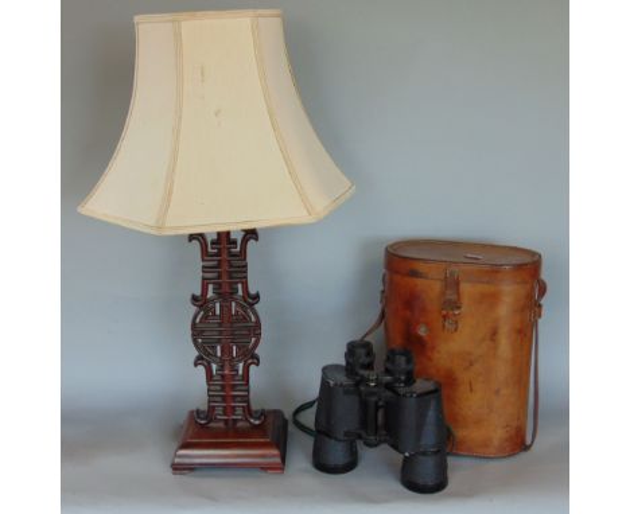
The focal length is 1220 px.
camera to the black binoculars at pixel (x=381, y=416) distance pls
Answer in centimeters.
154.1 cm
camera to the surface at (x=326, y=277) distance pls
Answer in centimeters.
175.2 cm
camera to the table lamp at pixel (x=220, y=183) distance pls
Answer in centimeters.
140.1 cm
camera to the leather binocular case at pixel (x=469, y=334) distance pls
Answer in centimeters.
155.4 cm
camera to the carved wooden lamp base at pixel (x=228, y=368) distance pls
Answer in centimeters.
156.2 cm
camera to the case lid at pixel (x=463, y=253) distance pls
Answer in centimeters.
161.4 cm
